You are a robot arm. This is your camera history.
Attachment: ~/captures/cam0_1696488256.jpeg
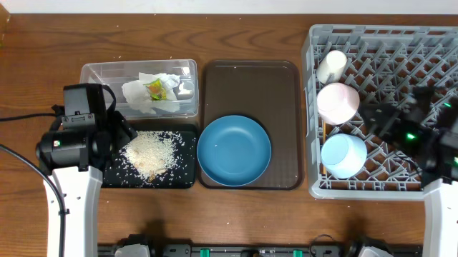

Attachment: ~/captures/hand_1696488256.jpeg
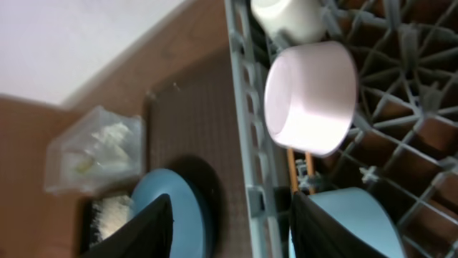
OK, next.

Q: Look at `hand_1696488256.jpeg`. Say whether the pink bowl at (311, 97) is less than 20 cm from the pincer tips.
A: yes
